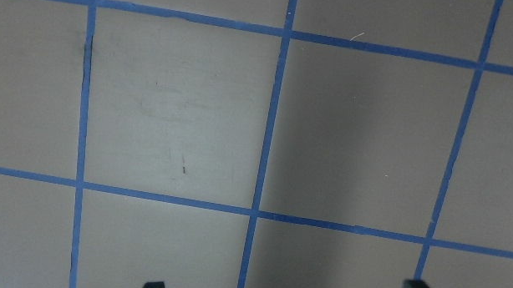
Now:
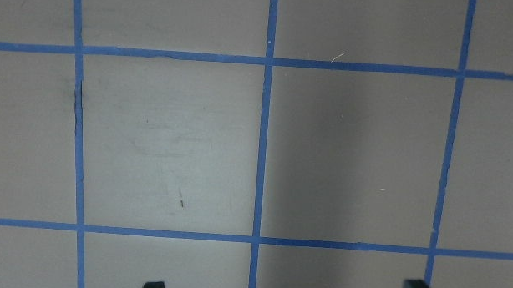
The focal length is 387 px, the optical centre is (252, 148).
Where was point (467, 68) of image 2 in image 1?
[487, 61]
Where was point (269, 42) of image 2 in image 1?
[289, 13]
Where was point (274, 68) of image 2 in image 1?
[291, 40]
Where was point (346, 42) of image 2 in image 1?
[367, 21]
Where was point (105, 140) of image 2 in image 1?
[112, 98]
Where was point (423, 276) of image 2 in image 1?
[415, 265]
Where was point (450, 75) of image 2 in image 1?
[469, 66]
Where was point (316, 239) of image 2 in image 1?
[314, 218]
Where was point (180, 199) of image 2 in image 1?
[183, 165]
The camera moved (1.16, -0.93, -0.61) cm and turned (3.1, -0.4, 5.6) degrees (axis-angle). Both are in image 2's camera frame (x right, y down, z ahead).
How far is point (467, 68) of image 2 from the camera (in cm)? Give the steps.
In image 1: (487, 61)
Lens distortion: small
Without the rotation = (487, 61) rotated by (-3.1, 0.4, -5.6) degrees = (479, 60)
Parallax in x = 479 - 467 = 12 px
Pixels from centre = 479 - 252 = 227 px
Depth = (focal length * move right - pixels from centre * move ahead) / parallax = (387 * 1.16 - 227 * (-0.61)) / 12 = (448.92 - (-138.47)) / 12 = 587.39 / 12 = 48.9 cm
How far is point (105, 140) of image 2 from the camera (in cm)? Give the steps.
In image 1: (112, 98)
Lens distortion: small
Without the rotation = (112, 98) rotated by (-3.1, 0.4, -5.6) degrees = (113, 133)
Parallax in x = 113 - 105 = 8 px, too small to triangulate
Depth ~ 50.8 cm
